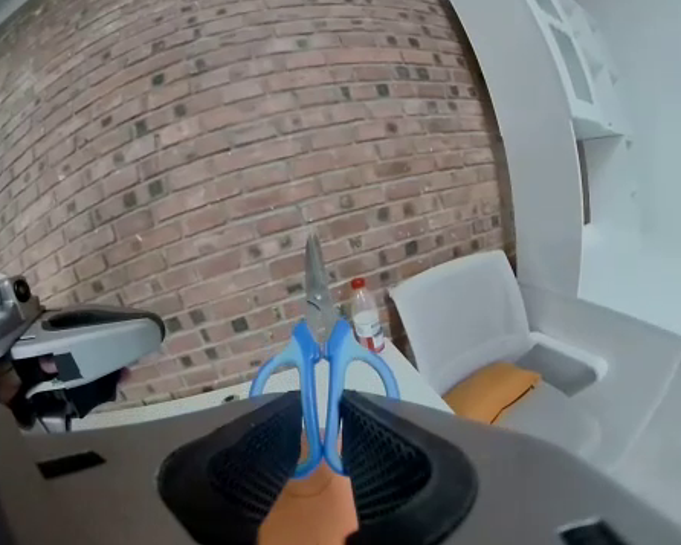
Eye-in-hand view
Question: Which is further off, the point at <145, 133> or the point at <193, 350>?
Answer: the point at <193, 350>

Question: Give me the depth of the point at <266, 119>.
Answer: 50.6 centimeters

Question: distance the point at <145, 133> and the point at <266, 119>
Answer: 31.8 centimeters

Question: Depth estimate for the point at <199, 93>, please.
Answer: 44.1 centimeters

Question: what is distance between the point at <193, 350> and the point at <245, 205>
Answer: 43.7 centimeters

